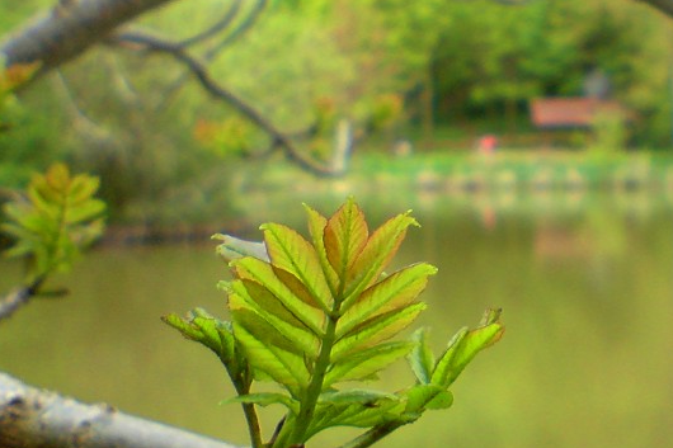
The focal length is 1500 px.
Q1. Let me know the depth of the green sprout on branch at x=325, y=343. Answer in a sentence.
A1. The camera sees the green sprout on branch at x=325, y=343 at a depth of 40.9 centimeters.

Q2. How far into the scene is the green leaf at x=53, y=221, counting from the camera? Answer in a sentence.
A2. Relative to the camera, the green leaf at x=53, y=221 sits at a depth of 70.6 centimeters.

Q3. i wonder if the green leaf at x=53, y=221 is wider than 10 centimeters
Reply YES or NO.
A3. NO

